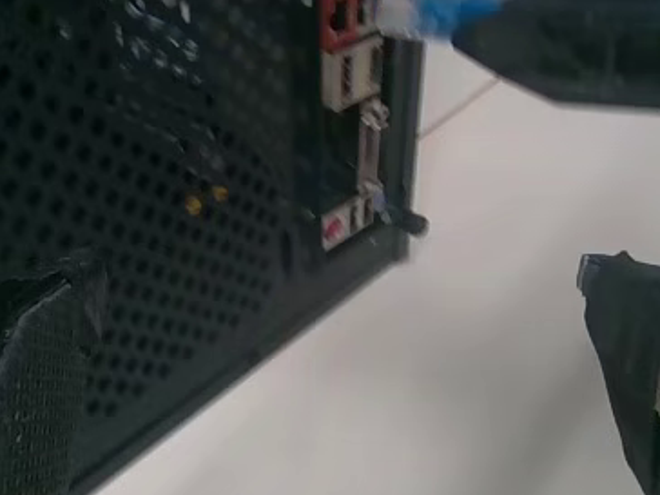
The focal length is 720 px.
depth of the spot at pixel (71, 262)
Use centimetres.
9.4 centimetres
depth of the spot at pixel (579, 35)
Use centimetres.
14.8 centimetres
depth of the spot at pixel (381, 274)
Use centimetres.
32.3 centimetres
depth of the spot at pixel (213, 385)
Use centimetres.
25.6 centimetres
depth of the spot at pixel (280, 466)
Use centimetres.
24.3 centimetres
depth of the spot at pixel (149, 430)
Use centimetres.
23.9 centimetres
